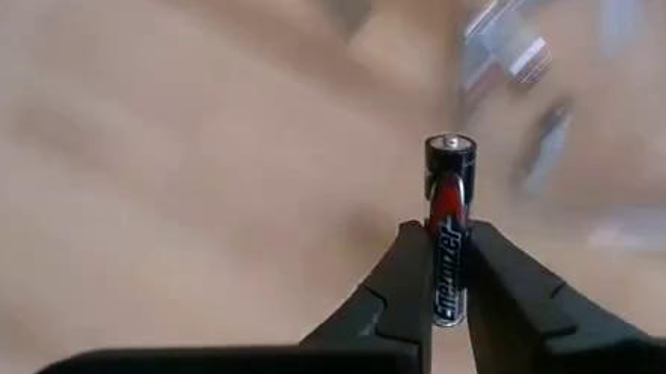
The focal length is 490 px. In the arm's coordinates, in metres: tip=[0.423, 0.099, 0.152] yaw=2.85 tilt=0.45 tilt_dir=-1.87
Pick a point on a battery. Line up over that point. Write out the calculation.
Battery: at (448, 224)
Spot straight below the gripper: (418, 224)
Error right in the image ≈ -0.002 m
Error up in the image ≈ 0.006 m
Image right, in the arm's axes = (cos(yaw), sin(yaw)) = (cos(2.85), sin(2.85)) = (-0.958, 0.287)
Image up, in the arm's axes = (-sin(yaw), cos(yaw)) = (-0.287, -0.958)
Move = error right × image right + error up × image up = -0.002 × (-0.958, 0.287) + 0.006 × (-0.287, -0.958) = (0.000, -0.006) m
New position = tip + move = (0.423, 0.099) + (0.000, -0.006) = (0.423, 0.093) m
Length of the move = √(0.000² + (-0.006)²) = 0.006 m
Lined up to begin with (within 0.02 m)? 0.006 < 0.02, so yes
